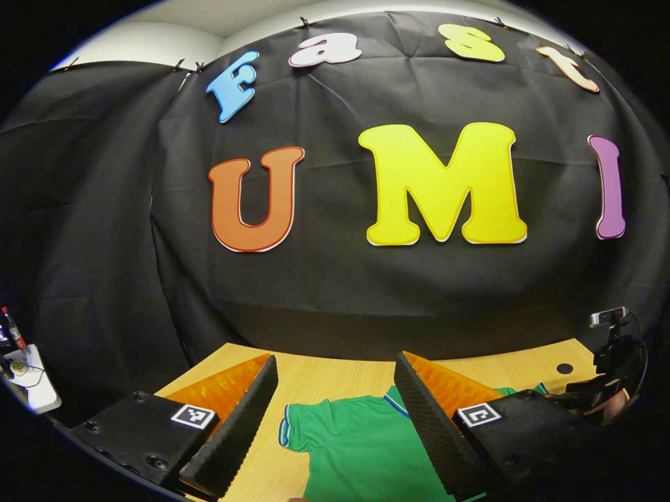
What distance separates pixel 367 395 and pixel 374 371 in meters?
0.087

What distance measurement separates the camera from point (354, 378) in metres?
0.422

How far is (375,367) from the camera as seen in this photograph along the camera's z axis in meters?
0.455

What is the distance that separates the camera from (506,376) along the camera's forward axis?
314 mm

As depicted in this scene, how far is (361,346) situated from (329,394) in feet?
0.514

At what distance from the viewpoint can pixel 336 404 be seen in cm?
34.2

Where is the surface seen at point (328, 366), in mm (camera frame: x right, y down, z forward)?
(-18, 316, 474)

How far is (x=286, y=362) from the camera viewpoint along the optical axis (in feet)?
1.619

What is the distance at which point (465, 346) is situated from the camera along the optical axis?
1.403ft

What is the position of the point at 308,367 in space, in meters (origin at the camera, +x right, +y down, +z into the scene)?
(-0.066, 0.320, 0.473)

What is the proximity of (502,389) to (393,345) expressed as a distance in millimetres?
291

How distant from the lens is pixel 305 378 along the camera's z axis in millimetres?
433

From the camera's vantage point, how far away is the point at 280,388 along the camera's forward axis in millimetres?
400
